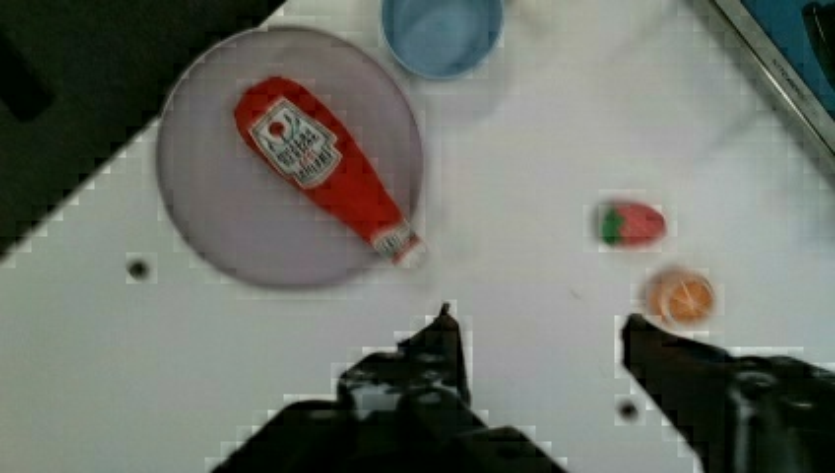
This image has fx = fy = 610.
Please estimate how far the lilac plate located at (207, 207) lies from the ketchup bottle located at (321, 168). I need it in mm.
118 millimetres
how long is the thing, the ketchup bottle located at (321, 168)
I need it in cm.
21.5 centimetres
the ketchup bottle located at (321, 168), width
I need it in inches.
2.4 inches
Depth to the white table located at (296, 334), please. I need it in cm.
57.9 centimetres
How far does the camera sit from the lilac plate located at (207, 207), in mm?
555 millimetres
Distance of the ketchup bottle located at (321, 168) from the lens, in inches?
20.6 inches
